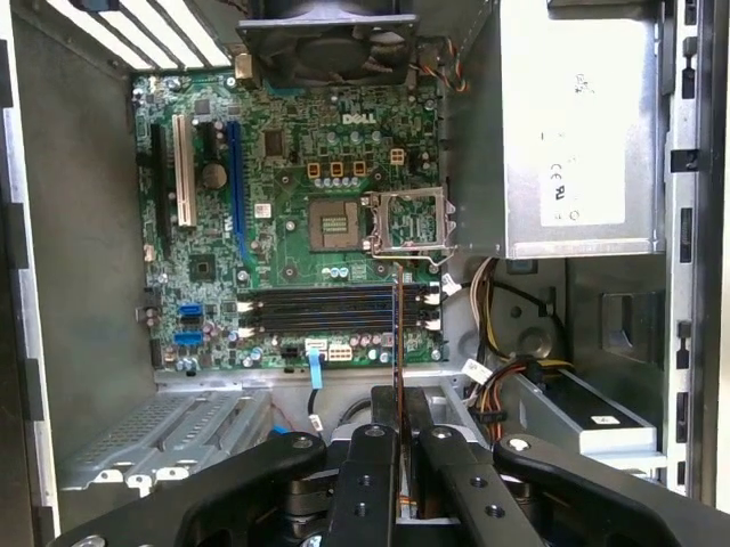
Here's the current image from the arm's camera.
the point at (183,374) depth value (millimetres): 388
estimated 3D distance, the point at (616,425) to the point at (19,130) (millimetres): 336
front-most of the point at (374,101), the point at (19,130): point at (19,130)
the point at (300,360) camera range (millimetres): 379
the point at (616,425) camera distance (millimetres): 240
